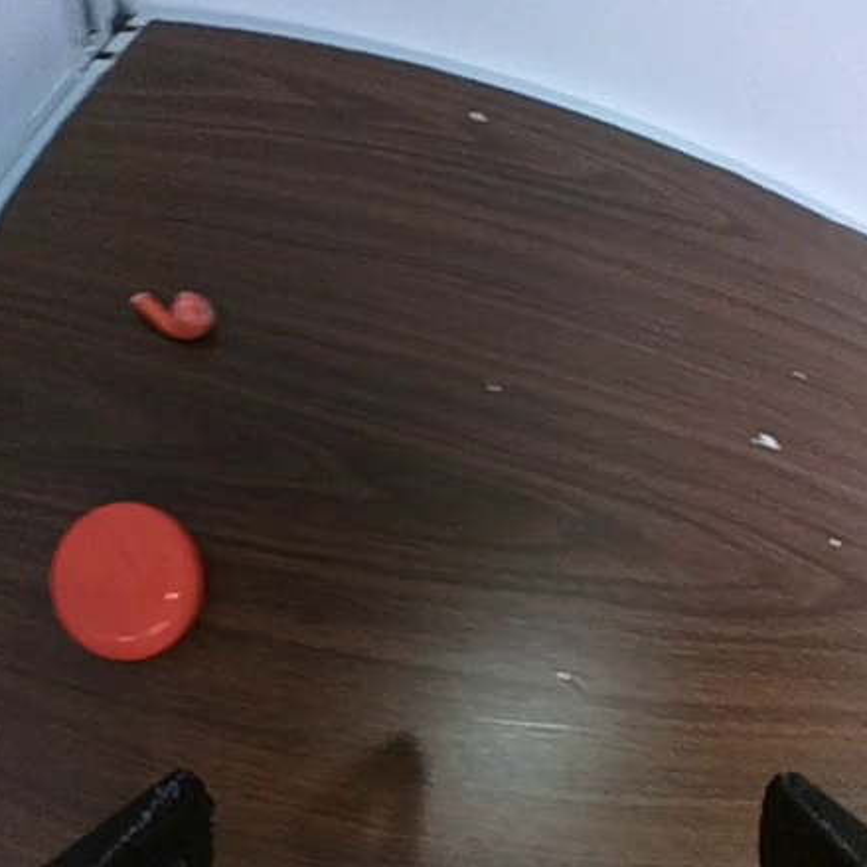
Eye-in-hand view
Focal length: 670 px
The straight-line distance between the gripper tips and the red earbud at (192, 316) is 20.1 centimetres.
The along-axis distance from the fingertips to the red disc at (127, 573) works out to 9.0 centimetres.
To reach the red disc at (127, 573), the hand has to go left.
